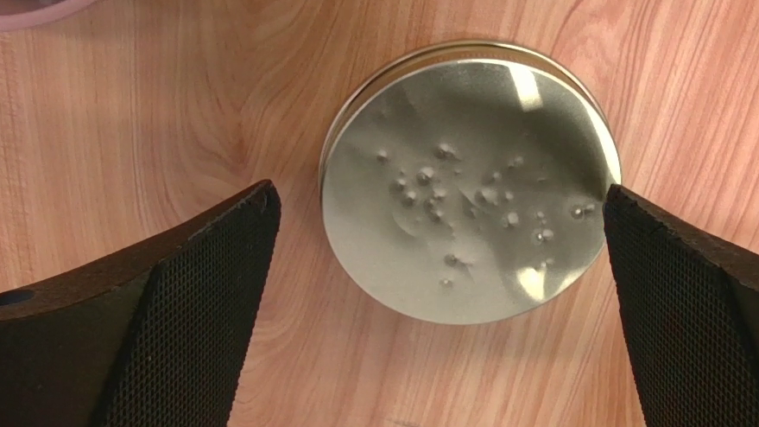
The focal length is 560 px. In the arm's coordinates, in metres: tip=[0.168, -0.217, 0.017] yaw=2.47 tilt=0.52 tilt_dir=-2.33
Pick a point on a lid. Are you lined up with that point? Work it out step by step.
Lid: pixel (467, 162)
Spot straight below the gripper: (440, 199)
Gap right in the picture ≈ 0.007 m
Gap up in the picture ≈ 0.011 m
Picture right, in the arm's axes = (cos(yaw), sin(yaw)) = (cos(2.47), sin(2.47)) = (-0.783, 0.622)
Picture up, in the arm's axes = (-sin(yaw), cos(yaw)) = (-0.622, -0.783)
Move = gap right × picture right + gap up × picture up = 0.007 × (-0.783, 0.622) + 0.011 × (-0.622, -0.783) = (-0.012, -0.004) m
Target = tip + move = (0.168, -0.217) + (-0.012, -0.004) = (0.156, -0.221) m
Length of the move = √((-0.012)² + (-0.004)²) = 0.013 m
Lined up (within 0.02 m)? 0.013 < 0.02, so yes
